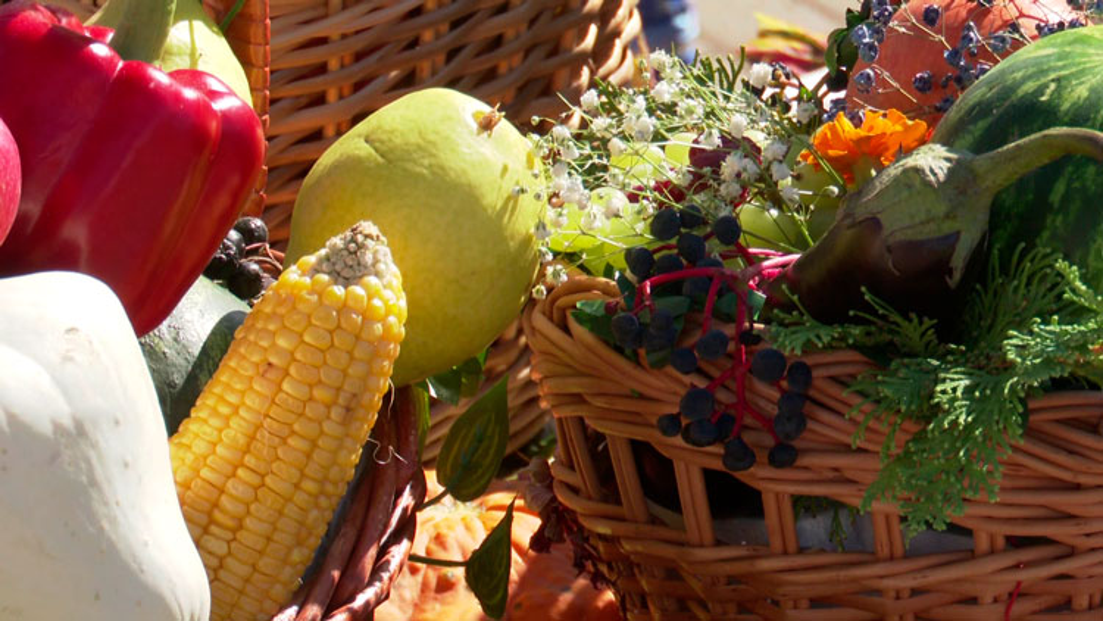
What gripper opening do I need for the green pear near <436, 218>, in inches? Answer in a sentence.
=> Side to side, the width of the green pear near <436, 218> is about 3.5 in.
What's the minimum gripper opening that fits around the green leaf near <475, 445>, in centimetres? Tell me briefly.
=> In reality, the green leaf near <475, 445> is 2.2 cm wide.
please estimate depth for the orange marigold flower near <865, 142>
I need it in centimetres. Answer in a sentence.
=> The range from the camera to the orange marigold flower near <865, 142> is 69.6 cm.
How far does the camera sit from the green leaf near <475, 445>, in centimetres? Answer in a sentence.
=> Seen from the camera, the green leaf near <475, 445> lies at a depth of 74.3 cm.
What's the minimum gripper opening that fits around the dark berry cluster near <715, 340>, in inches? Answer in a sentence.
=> A grasp on the dark berry cluster near <715, 340> requires a jaw opening of about 2.3 in.
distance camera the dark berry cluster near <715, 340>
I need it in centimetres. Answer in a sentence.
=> In camera coordinates, the dark berry cluster near <715, 340> has a depth of 64.0 cm.
